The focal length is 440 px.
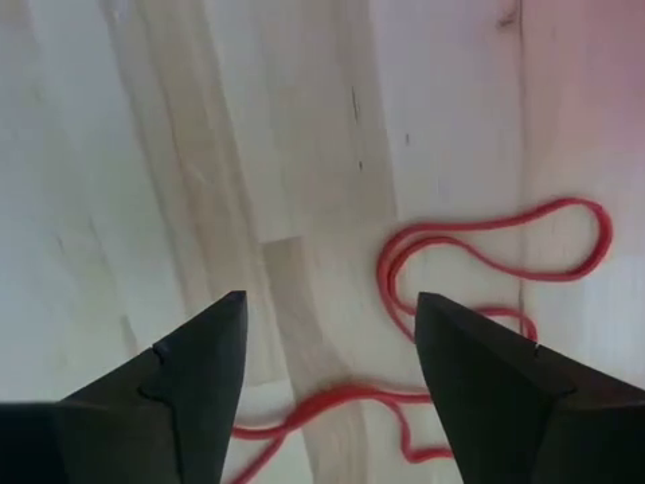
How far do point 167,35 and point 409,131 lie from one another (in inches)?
2.82

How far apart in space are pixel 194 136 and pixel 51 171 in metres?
0.04

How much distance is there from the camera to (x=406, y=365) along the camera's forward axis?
0.15m

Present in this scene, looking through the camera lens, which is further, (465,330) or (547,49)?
(547,49)

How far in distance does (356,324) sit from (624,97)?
0.11m

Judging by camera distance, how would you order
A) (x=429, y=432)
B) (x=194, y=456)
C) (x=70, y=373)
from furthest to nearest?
(x=429, y=432) > (x=70, y=373) > (x=194, y=456)

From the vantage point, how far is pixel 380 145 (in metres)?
0.13

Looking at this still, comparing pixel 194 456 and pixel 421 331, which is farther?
pixel 421 331

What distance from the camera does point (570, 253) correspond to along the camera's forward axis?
5.97 inches

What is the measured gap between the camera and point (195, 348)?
7.3 cm

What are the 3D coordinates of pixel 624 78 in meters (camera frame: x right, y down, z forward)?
(0.094, -0.051, 0.140)

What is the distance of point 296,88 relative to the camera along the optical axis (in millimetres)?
121

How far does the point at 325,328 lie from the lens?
5.54 inches

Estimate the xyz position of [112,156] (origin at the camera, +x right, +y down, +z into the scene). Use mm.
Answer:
(-57, -23, 116)

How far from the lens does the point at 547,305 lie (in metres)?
0.15

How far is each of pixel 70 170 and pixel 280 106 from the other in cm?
5.9

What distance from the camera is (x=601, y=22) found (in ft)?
0.44
